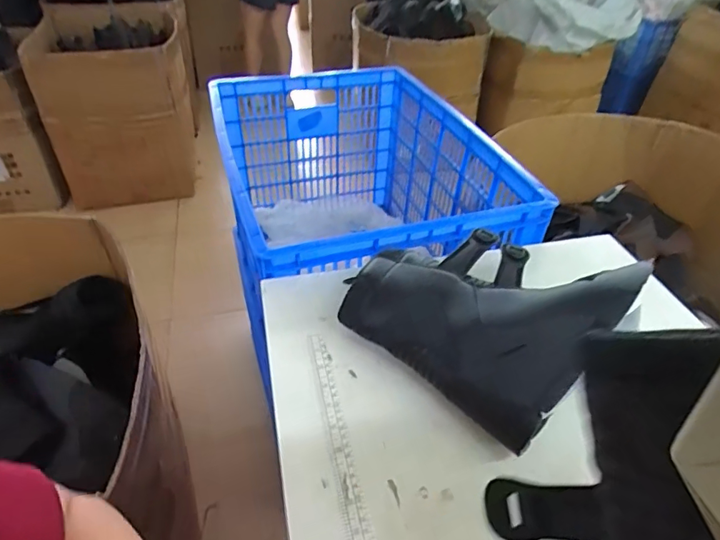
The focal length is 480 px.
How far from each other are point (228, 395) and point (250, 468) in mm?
553

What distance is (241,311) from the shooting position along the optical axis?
6.050 ft

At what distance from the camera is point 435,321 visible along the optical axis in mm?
540

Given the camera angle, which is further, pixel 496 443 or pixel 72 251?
pixel 72 251

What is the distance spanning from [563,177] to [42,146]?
6.458 feet

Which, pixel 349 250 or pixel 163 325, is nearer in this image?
pixel 349 250

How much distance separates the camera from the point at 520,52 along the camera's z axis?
88.04 inches

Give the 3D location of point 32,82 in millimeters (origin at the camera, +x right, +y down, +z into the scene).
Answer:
(-1282, -734, 1872)

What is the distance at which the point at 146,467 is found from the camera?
673mm

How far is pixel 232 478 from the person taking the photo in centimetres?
126.9

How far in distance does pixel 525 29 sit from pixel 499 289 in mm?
2089

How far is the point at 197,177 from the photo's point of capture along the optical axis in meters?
2.38

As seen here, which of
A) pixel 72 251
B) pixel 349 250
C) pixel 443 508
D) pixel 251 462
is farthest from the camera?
pixel 251 462

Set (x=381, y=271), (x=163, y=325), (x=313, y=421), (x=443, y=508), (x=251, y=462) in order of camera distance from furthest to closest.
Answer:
(x=163, y=325), (x=251, y=462), (x=381, y=271), (x=313, y=421), (x=443, y=508)

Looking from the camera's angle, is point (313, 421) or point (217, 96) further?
point (217, 96)

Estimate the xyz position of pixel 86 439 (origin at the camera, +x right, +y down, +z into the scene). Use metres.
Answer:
(-0.504, 0.313, 0.882)

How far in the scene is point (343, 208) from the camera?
4.800ft

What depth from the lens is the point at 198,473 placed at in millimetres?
1280

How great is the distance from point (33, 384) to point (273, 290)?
549 millimetres

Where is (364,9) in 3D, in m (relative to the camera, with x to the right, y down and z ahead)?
(0.025, -1.409, 2.588)

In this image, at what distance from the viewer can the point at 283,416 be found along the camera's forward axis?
1.693 feet

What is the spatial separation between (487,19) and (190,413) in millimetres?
2378

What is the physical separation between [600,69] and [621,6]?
258 mm
